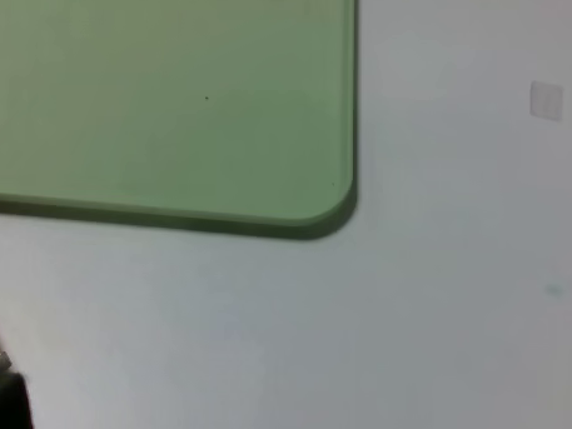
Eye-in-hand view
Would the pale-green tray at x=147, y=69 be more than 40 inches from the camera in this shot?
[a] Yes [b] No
[b]
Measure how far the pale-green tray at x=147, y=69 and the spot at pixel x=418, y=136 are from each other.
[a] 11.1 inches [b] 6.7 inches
[b]
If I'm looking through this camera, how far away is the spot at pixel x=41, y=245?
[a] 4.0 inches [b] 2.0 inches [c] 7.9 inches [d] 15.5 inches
[d]
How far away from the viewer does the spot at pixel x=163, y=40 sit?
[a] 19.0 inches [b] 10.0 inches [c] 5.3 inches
[a]
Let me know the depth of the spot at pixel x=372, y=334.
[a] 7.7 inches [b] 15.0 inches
[b]
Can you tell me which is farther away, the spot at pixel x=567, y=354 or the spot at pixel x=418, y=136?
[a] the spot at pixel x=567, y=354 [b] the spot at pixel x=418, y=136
[b]
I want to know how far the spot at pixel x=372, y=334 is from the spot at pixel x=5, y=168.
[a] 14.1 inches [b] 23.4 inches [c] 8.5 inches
[c]
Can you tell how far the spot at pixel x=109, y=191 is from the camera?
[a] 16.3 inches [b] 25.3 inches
[a]
